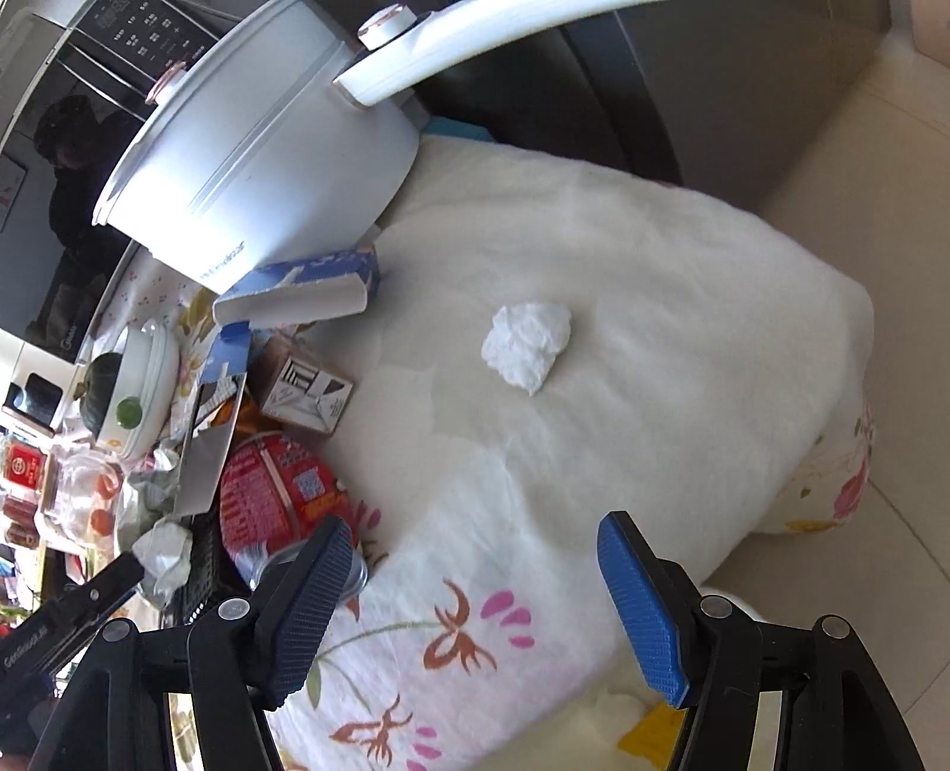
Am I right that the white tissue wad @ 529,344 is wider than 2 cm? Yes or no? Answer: Yes
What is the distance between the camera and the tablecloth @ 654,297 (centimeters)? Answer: About 16 cm from the camera.
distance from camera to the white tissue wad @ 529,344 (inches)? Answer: I'd say 7 in.
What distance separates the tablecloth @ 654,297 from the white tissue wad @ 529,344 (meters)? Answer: Estimated: 0.05 m.
